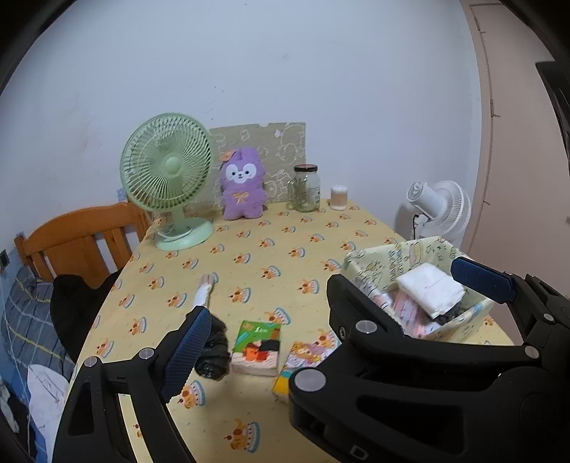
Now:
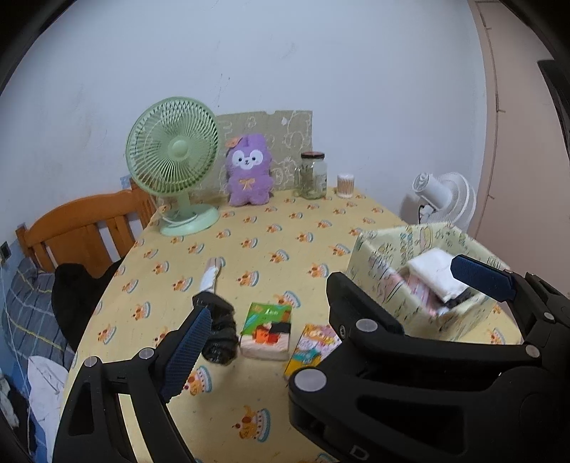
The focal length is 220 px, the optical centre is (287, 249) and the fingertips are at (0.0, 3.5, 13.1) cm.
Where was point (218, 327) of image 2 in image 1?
[210, 344]
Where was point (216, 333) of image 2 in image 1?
[208, 351]
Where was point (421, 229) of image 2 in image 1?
[410, 245]
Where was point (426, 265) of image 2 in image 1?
[415, 281]
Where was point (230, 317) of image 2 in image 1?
[222, 334]
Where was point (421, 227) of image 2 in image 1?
[411, 243]
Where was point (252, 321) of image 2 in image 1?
[243, 339]
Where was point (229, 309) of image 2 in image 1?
[221, 326]
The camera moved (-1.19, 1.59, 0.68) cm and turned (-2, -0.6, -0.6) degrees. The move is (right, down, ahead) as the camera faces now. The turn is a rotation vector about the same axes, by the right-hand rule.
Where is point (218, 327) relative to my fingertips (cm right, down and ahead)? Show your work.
Match in image 1: (210, 344)
Lens distortion: too large to triangulate
Depth ~ 23.6 cm
Right of the camera ~ -8.1 cm
Down from the camera ~ 9.1 cm
Offset = (right, down, depth) - fingertips = (-8.1, 9.1, 23.6) - (0.0, 3.5, 13.1) = (-8.1, 5.6, 10.5) cm
Is that point where the fingertips would close? no
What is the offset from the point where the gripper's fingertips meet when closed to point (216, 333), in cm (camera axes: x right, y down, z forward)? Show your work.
Match in image 1: (208, 351)
Lens distortion: too large to triangulate
Depth ~ 22.3 cm
Right of the camera ~ -8.0 cm
Down from the camera ~ 9.4 cm
Offset = (right, down, depth) - fingertips = (-8.0, 9.4, 22.3) - (0.0, 3.5, 13.1) = (-8.0, 5.9, 9.2) cm
Is that point where the fingertips would close? no
